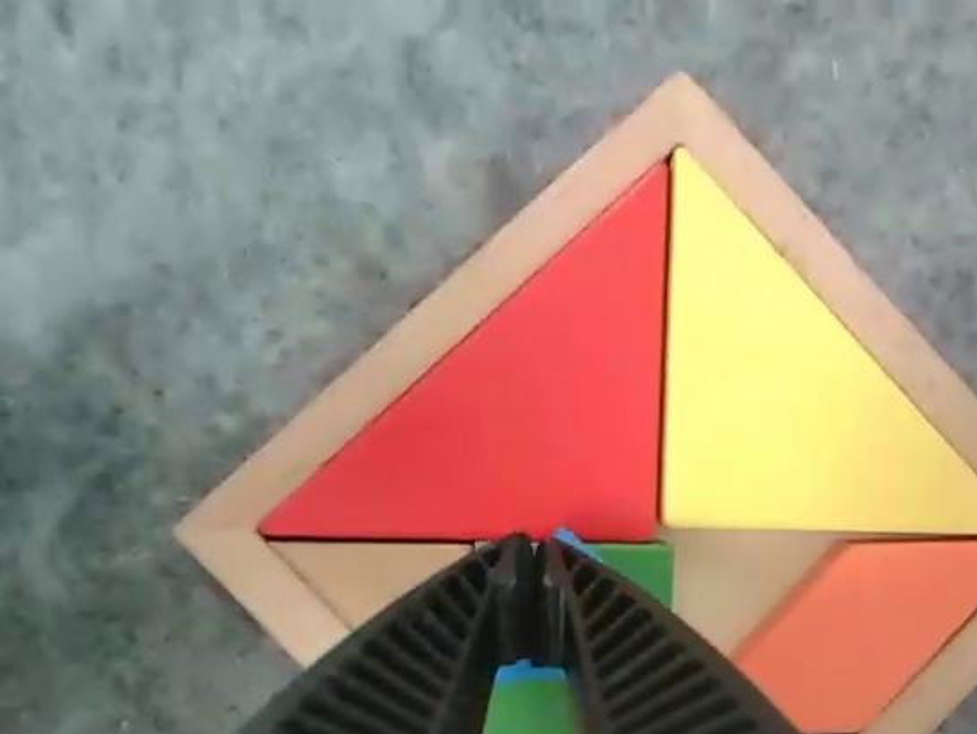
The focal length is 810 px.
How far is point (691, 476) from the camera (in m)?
0.15
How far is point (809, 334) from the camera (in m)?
0.15
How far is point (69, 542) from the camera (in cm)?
14.9
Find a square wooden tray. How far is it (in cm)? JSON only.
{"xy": [431, 340], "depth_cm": 14.6}
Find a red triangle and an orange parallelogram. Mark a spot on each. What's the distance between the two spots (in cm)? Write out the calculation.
Red triangle: pixel (520, 415), depth ≈ 14.6 cm
Orange parallelogram: pixel (879, 609), depth ≈ 15.4 cm
Offset across the image ≈ 7.6 cm
Depth offset = 15.4 - 14.6 = 0.8 cm
Total distance = √(offset across the image² + depth offset²) = √(7.6² + 0.8²) = 7.6 cm
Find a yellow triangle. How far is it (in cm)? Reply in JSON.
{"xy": [773, 393], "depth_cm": 15.0}
